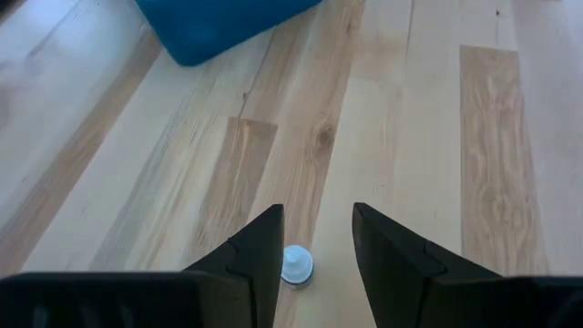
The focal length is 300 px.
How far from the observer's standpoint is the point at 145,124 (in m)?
0.23

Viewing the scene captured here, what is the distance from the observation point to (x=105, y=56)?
27.2cm

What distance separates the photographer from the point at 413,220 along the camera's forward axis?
0.19 meters

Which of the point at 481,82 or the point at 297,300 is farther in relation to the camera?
the point at 481,82

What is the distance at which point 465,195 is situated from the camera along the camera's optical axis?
192mm

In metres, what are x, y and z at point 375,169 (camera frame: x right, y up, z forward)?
(0.057, -0.002, 0.204)

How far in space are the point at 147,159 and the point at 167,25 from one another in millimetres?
102

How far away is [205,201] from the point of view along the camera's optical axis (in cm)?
20.0

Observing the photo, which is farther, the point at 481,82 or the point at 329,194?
the point at 481,82

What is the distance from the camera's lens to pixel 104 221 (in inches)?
7.77

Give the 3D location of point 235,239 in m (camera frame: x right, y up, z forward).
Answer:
(-0.015, -0.019, 0.076)

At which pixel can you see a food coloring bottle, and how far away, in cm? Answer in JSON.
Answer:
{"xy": [296, 265], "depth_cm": 15.1}

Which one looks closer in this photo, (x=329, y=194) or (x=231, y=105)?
(x=329, y=194)

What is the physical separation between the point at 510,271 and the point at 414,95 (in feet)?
0.45

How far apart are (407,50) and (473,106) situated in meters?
0.07

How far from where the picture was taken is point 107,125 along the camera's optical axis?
0.772 ft

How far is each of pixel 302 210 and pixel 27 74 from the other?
0.930 feet

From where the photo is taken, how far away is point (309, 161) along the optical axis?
21.0 centimetres
